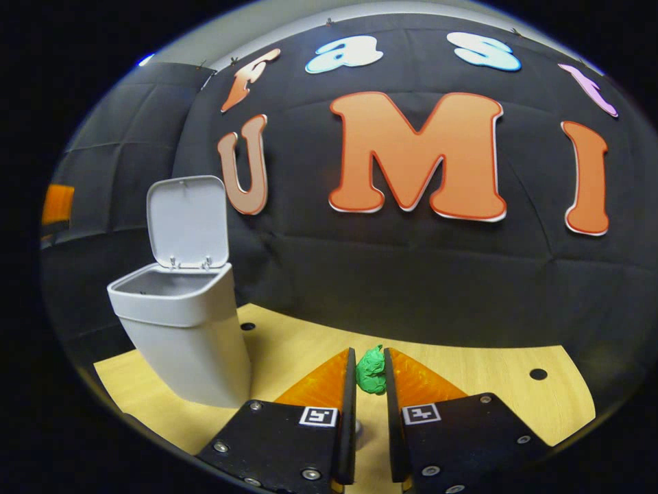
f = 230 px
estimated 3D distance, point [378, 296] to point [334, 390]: 16.8 inches
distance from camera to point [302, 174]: 19.0 inches
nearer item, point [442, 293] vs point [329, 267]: point [442, 293]
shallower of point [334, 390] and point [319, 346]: point [334, 390]
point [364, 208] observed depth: 16.9 inches
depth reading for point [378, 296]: 19.3 inches
